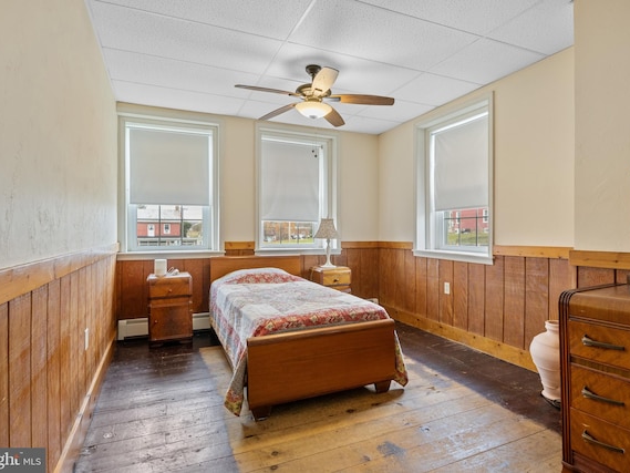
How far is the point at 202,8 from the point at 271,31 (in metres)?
0.47

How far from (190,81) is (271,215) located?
6.03 feet

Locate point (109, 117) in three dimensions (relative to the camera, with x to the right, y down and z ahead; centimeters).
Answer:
(-189, -109, 328)

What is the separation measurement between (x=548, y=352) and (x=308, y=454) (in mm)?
1702

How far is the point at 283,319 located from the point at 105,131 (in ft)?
7.48

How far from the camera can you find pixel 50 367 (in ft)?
4.93

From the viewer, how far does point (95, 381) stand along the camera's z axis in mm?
2461

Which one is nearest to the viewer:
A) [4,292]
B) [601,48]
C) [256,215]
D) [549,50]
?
[4,292]

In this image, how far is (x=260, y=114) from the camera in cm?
424

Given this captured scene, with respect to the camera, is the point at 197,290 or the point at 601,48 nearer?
the point at 601,48

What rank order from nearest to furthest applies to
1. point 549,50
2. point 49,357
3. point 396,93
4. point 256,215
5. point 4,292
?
point 4,292, point 49,357, point 549,50, point 396,93, point 256,215

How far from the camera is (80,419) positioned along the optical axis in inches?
76.8

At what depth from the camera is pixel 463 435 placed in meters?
1.99

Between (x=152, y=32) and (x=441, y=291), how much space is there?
11.7ft

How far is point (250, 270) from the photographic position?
3.97m

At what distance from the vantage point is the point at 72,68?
1.90 m

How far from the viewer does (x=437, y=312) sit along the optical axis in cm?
394

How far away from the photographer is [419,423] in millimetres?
2118

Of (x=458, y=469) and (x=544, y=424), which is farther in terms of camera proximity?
(x=544, y=424)

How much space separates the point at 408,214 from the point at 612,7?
9.08ft

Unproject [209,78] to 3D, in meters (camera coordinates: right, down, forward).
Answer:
(-0.96, -1.44, 3.24)

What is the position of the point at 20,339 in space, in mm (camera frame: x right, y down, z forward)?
(-979, 343, 1197)

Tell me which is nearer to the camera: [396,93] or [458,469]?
[458,469]
